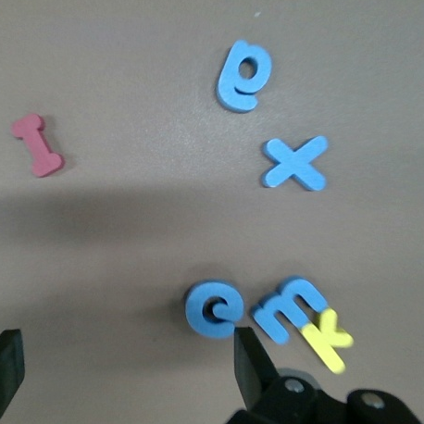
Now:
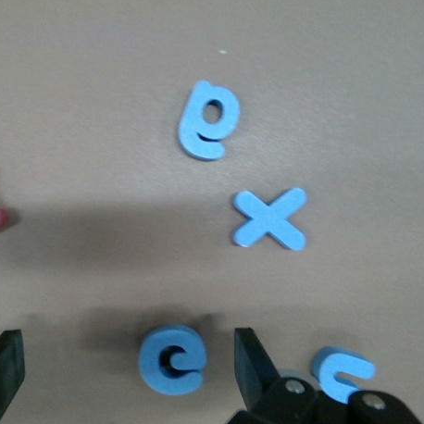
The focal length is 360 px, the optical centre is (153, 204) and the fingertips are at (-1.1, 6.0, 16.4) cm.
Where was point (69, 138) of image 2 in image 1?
[120, 92]
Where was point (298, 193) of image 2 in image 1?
[320, 141]
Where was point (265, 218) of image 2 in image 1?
[291, 162]
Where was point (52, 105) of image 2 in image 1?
[104, 62]
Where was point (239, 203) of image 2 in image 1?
[268, 149]
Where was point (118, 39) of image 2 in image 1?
[163, 3]
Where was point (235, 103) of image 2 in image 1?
[268, 60]
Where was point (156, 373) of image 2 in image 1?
[201, 320]
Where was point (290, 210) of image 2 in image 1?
[313, 156]
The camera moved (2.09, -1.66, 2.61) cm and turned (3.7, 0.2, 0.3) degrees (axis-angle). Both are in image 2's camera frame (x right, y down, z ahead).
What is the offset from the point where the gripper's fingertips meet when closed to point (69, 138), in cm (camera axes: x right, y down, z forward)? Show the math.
In image 1: (120, 92)
Lens distortion: small
Corrected for the turn = (120, 92) rotated by (-3.7, -0.2, -0.3) degrees = (119, 117)
Shift in x = 119 - 69 = 50 px
Pixels from centre = 119 - 153 = -34 px
Depth = (focal length · move right - pixels from centre · move ahead) / shift = (360 · 2.09 - (-34) · 2.61) / 50 = (752.4 - (-88.74)) / 50 = 841.14 / 50 = 16.8 cm
Right of the camera = (x - centre x) · depth / focal length = (69 - 153) · 16.8 / 360 = -3.9 cm
Down from the camera = (y - centre y) · depth / focal length = (138 - 204) · 16.8 / 360 = -3.1 cm
Offset = (right, down, depth) - fingertips = (-3.9, -3.1, 16.8) - (-1.1, 6.0, 16.4) = (-2.8, -9.1, 0.4) cm
Is that point where the fingertips would close? no
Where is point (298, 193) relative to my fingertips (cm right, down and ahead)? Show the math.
In image 1: (320, 141)
Lens distortion: small
Corrected for the turn = (320, 141) rotated by (-3.7, -0.2, -0.3) degrees = (317, 164)
Shift in y = 164 - 193 = -29 px
Pixels from centre = 164 - 204 = -40 px
Depth = (focal length · move down - pixels from centre · move ahead) / shift = (360 · (-1.66) - (-40) · 2.61) / (-29) = (-597.6 - (-104.4)) / (-29) = -493.2 / (-29) = 17.0 cm
Right of the camera = (x - centre x) · depth / focal length = (298 - 153) · 17.0 / 360 = 6.8 cm
Down from the camera = (y - centre y) · depth / focal length = (193 - 204) · 17.0 / 360 = -0.5 cm
Offset = (right, down, depth) - fingertips = (6.8, -0.5, 17.0) - (-1.1, 6.0, 16.4) = (7.9, -6.5, 0.6) cm
Is that point where the fingertips would close? no
